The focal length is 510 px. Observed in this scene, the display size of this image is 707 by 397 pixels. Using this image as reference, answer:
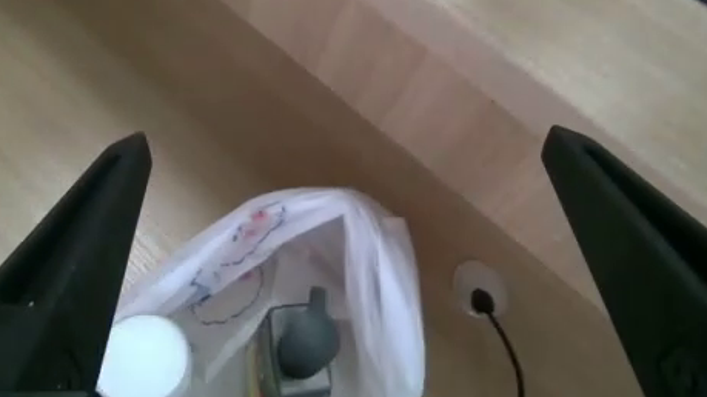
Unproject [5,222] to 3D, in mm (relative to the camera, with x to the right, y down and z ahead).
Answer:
(-251, 18, 340)

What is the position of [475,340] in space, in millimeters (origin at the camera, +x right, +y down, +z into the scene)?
(94, 111, 410)

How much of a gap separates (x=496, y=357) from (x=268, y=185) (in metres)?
0.226

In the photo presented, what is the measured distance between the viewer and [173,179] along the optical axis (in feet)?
1.301

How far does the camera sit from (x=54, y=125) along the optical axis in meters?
0.388

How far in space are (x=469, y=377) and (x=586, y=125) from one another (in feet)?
0.761

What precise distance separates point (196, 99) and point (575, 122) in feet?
1.063

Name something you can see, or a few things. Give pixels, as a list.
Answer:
- bag (274, 251)
- white cap (147, 362)
- dark bottle (305, 350)

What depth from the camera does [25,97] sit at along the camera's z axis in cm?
39.1

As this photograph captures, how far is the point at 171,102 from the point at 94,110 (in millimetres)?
65

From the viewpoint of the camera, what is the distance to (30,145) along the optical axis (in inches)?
14.69

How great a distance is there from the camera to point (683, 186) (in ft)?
0.741

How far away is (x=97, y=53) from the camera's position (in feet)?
1.421

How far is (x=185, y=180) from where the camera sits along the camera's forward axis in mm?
399

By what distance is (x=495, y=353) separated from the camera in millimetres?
410
